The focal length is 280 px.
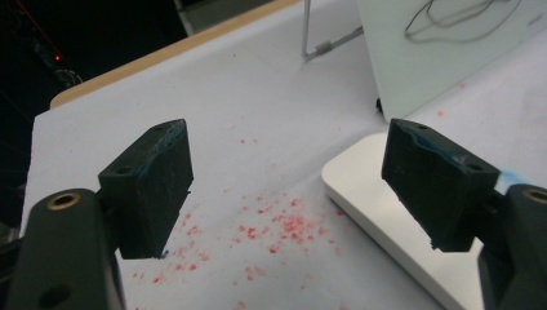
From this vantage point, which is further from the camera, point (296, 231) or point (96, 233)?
point (296, 231)

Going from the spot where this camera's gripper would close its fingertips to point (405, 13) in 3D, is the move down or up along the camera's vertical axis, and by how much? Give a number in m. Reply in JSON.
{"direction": "up", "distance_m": 0.101}

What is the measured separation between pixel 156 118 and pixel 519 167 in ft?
1.056

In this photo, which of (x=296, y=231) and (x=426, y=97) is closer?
(x=296, y=231)

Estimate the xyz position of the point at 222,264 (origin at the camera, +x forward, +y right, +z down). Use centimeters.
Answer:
(18.1, -3.3, 7.1)

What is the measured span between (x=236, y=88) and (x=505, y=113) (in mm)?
245

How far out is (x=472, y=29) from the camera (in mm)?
239

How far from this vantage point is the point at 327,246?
0.574ft

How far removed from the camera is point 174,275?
7.21 inches

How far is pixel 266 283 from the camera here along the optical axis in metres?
0.168

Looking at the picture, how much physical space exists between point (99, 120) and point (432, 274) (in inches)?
14.33

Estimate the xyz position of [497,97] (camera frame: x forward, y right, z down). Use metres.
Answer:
(0.225, 0.181, -0.047)

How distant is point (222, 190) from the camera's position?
223mm

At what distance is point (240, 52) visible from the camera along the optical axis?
1.211ft

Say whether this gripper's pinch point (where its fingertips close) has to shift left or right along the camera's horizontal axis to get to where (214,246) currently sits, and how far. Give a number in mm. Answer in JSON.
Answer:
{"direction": "left", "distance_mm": 45}

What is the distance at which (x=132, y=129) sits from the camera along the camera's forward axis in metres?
0.307

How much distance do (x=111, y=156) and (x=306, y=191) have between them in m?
0.204

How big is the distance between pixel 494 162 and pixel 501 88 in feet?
0.272

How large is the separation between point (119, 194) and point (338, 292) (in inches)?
5.23

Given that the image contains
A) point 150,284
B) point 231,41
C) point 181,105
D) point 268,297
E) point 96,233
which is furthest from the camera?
point 231,41

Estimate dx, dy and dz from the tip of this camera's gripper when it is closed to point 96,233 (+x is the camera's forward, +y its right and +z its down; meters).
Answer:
(-0.050, -0.041, 0.021)

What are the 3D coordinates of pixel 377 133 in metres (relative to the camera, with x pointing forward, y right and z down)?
(0.227, 0.084, -0.018)

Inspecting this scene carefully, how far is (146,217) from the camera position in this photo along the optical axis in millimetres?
71

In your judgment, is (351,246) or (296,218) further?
(296,218)

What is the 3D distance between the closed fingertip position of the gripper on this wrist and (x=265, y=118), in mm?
166

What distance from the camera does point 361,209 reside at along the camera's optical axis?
0.562ft

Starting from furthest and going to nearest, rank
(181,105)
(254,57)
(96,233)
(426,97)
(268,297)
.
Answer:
(254,57) > (181,105) > (426,97) > (268,297) > (96,233)
